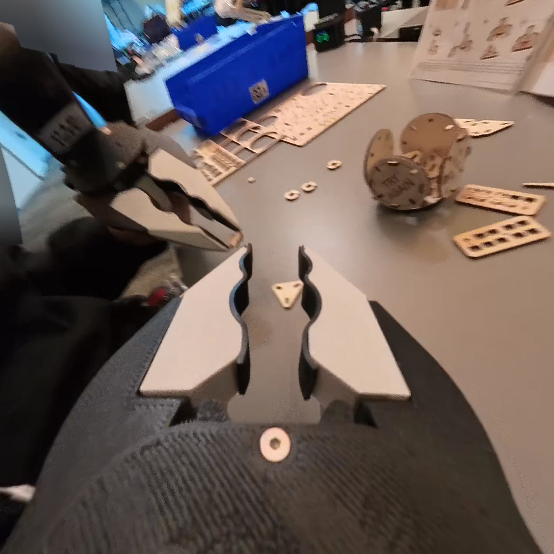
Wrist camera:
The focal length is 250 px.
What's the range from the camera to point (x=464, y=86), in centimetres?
33.4 cm.
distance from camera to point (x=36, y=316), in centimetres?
23.3 cm.
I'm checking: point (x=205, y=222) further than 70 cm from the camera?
No.
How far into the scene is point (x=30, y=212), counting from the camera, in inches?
125.1 in.
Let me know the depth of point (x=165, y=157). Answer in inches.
8.4 in.
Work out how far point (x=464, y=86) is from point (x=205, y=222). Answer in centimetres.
39.7 cm.
